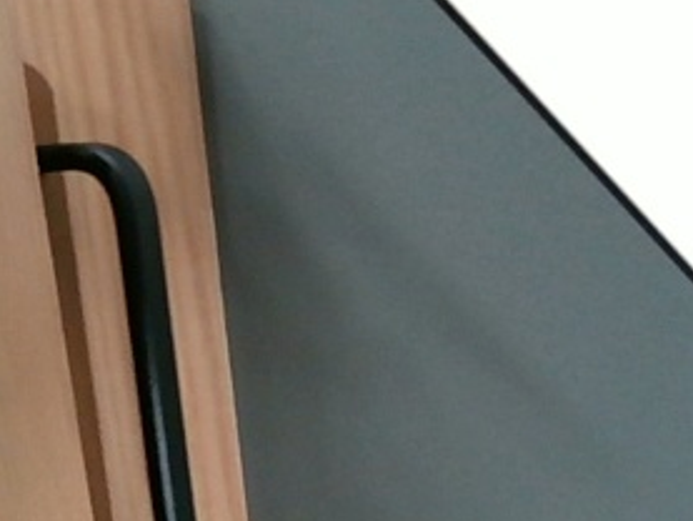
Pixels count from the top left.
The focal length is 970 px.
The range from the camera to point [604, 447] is 35.4 centimeters.
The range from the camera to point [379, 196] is 36.3 centimeters.
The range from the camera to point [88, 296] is 27.3 centimeters.
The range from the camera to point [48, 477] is 20.2 centimeters.
